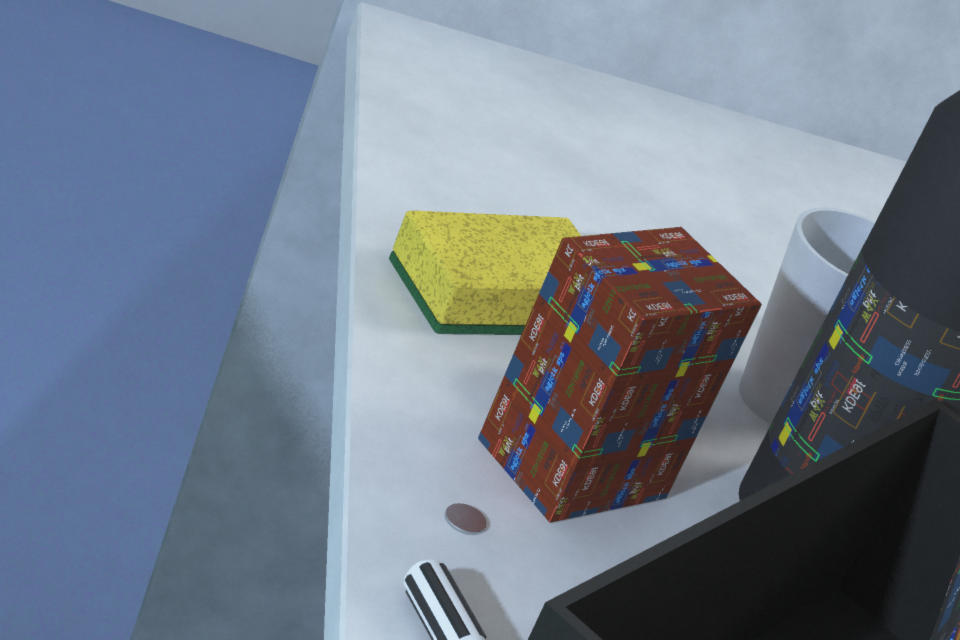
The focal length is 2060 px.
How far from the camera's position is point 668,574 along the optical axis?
32.46 inches

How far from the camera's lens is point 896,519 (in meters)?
1.00

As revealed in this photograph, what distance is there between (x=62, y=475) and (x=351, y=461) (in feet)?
4.70

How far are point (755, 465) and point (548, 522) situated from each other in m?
0.13

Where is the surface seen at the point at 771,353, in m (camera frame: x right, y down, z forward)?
(0.159, 0.018, 1.128)

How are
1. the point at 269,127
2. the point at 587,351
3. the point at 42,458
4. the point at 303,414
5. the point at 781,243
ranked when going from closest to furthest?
the point at 587,351 → the point at 781,243 → the point at 303,414 → the point at 42,458 → the point at 269,127

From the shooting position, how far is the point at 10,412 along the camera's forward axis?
2418 millimetres

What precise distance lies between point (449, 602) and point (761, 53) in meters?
0.67

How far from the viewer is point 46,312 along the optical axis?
2.60m

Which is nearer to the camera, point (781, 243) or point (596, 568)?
point (596, 568)

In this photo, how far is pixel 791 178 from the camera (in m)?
1.41

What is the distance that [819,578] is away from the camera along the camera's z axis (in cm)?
99.6

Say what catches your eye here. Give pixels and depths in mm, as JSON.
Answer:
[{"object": "coin", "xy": [465, 519], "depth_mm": 980}, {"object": "sponge", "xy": [476, 267], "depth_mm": 1109}]

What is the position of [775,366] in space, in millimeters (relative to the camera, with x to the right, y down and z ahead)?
(161, 25, 1127)

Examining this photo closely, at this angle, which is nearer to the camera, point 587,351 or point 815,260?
point 587,351

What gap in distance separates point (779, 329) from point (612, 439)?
174mm

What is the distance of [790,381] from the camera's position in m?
1.12

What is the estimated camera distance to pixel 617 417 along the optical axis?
0.98 meters
